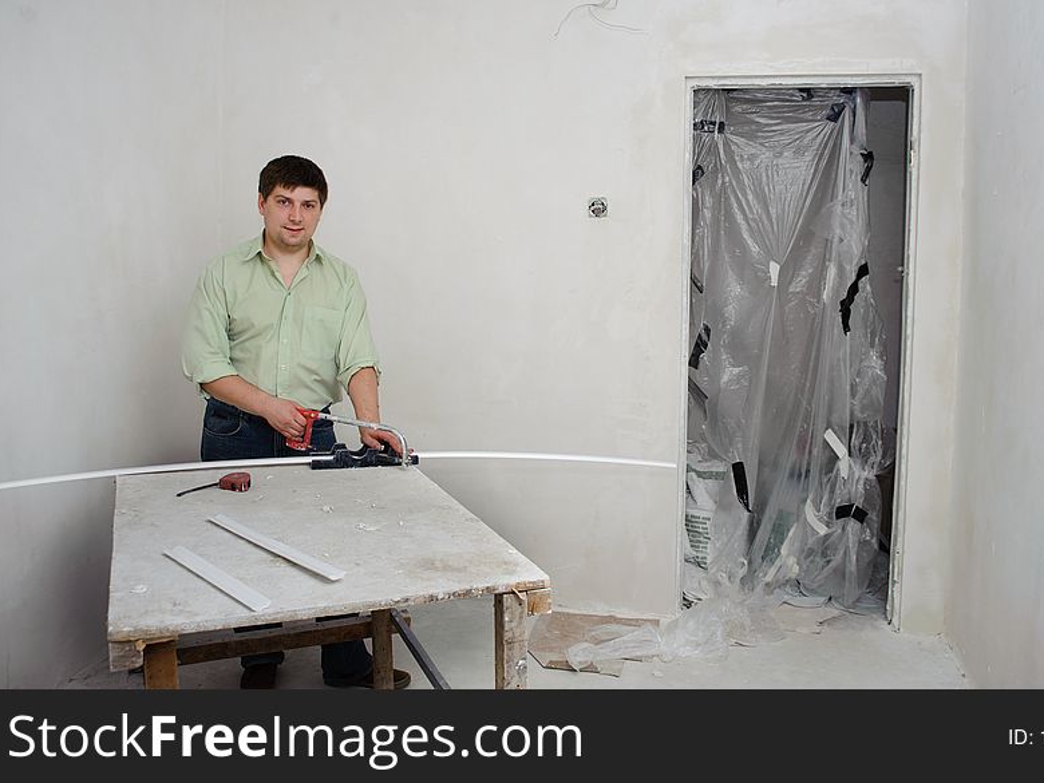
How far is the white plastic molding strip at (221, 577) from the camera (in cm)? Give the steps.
Opposite edges: (167, 549), (266, 609)
Actual size ≈ 19.6 cm
Apparent size = √((266 - 167)² + (609 - 549)²) = 116 px
Focal length ≈ 910 px
Depth = focal length × actual size / apparent size = 910 × 19.6 / 116 = 153.8 cm
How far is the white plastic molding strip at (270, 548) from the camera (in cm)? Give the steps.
Opposite edges: (212, 516), (342, 580)
Actual size ≈ 26.7 cm
Apparent size = √((342 - 212)² + (580 - 516)²) = 145 px
Depth = focal length × actual size / apparent size = 910 × 26.7 / 145 = 167.6 cm
